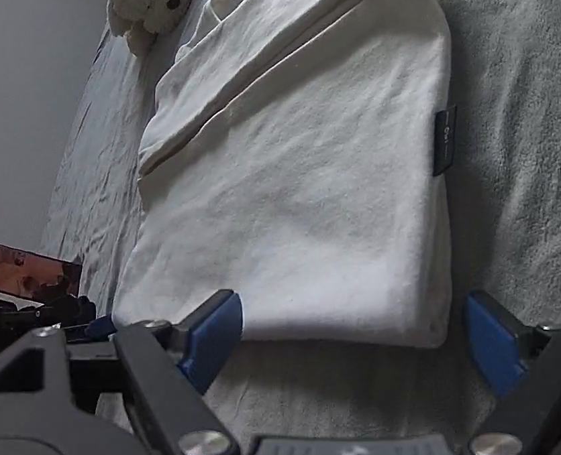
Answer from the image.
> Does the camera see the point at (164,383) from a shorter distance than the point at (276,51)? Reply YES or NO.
YES
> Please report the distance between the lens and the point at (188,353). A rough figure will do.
10 cm.
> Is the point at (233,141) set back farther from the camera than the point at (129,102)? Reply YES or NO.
NO
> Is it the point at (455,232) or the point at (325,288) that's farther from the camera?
That's the point at (325,288).
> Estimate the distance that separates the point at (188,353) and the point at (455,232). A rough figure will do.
10 cm
